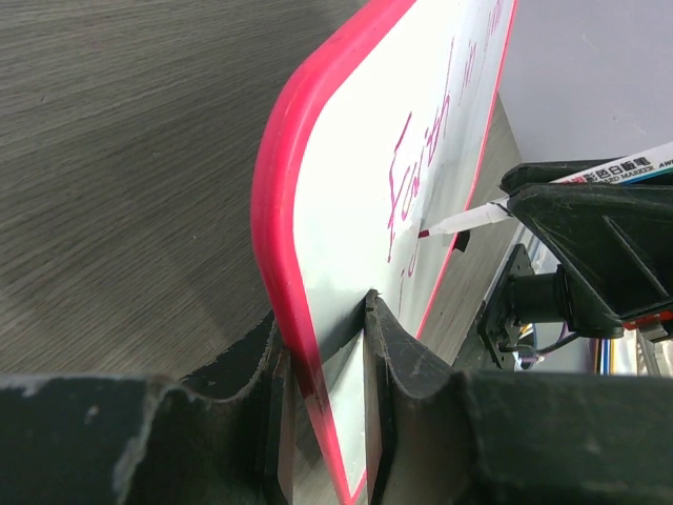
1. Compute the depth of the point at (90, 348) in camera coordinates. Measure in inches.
Measured from the camera, the point at (90, 348) is 7.4 in away.
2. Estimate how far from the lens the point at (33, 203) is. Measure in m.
The point at (33, 203) appears at a camera distance of 0.181 m.
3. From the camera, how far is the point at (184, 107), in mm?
Seen from the camera, the point at (184, 107) lies at a depth of 243 mm.
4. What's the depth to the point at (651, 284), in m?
The point at (651, 284) lies at roughly 0.180 m from the camera.
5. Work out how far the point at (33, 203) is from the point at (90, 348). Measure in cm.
From the point at (33, 203) to the point at (90, 348) it is 7.0 cm.
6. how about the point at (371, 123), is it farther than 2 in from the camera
Yes
